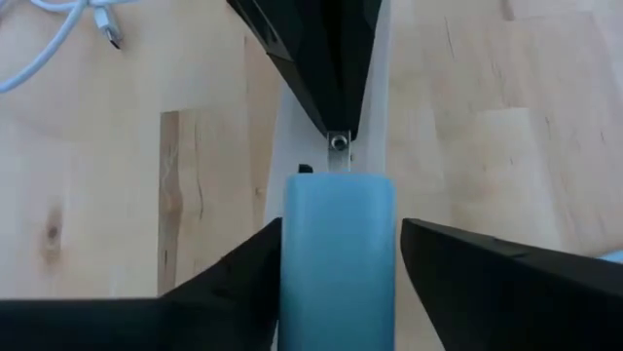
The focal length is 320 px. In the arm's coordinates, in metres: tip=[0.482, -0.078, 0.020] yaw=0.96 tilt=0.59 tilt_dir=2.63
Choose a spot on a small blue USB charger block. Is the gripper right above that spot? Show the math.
Small blue USB charger block: at (338, 240)
Where the gripper would land: (344, 230)
Gap right in the picture: about -0.003 m
Gap up in the picture: about -0.005 m
Picture right, in the arm's axes = (cos(yaw), sin(yaw)) = (cos(0.96), sin(0.96)) = (0.574, 0.819)
Picture up, in the arm's axes = (-sin(yaw), cos(yaw)) = (-0.819, 0.574)
Move = gap right * picture right + gap up * picture up = -0.003 * (0.574, 0.819) + (-0.005) * (-0.819, 0.574) = (0.002, -0.005) m
New position = tip + move = (0.482, -0.078) + (0.002, -0.005) = (0.484, -0.083) m
Length of the move = sqrt(0.002^2 + (-0.005)^2) = 0.005 m
Lined up (within 0.02 m)? 0.005 < 0.02, so yes
